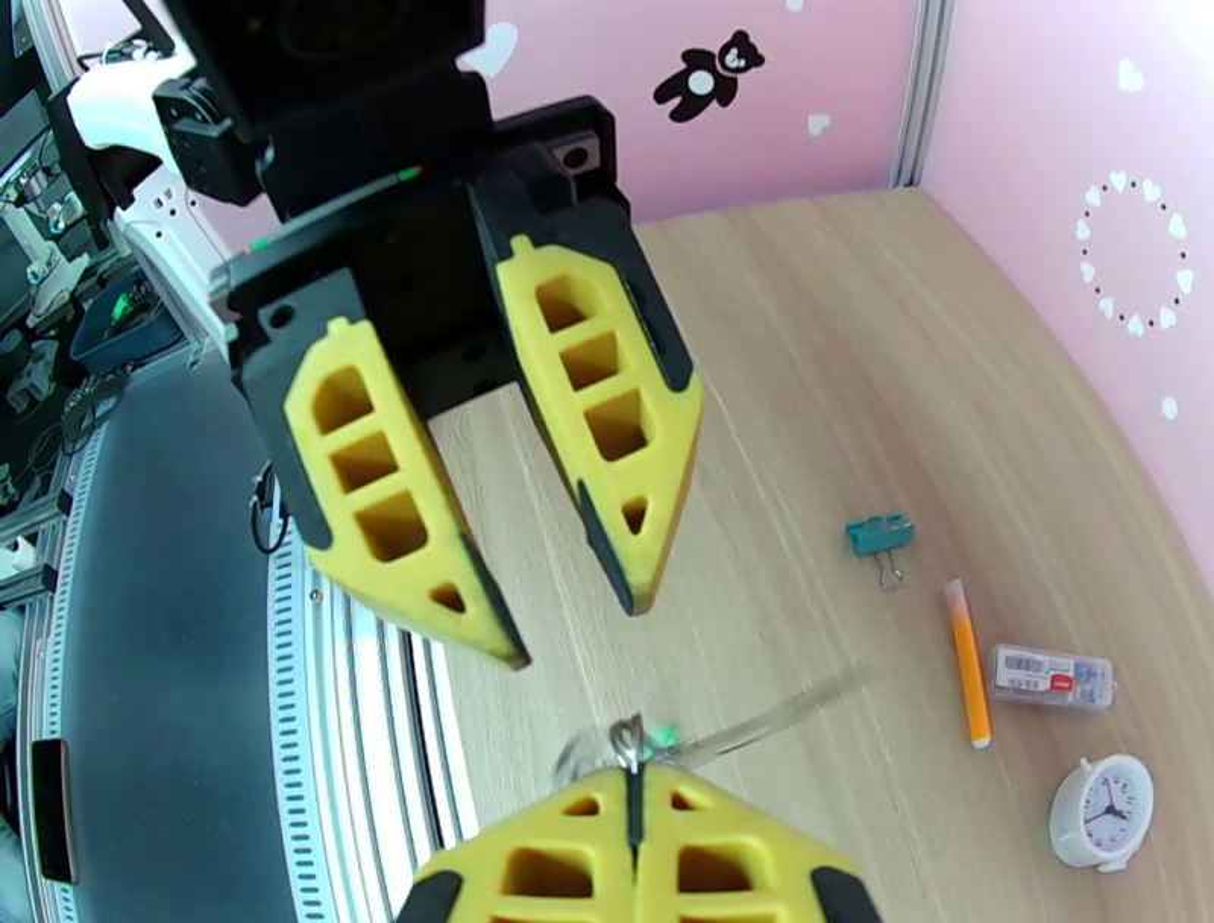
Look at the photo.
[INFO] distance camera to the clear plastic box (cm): 39.3
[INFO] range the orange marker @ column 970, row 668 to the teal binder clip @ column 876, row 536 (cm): 13.1
